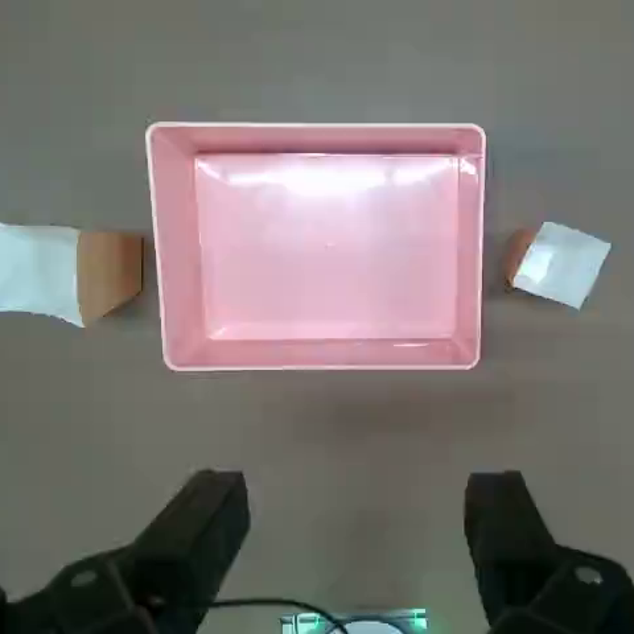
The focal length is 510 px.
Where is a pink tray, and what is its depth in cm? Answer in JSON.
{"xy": [315, 245], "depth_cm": 59.6}
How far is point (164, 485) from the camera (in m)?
0.65
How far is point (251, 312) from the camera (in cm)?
60.9
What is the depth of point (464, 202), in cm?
56.6
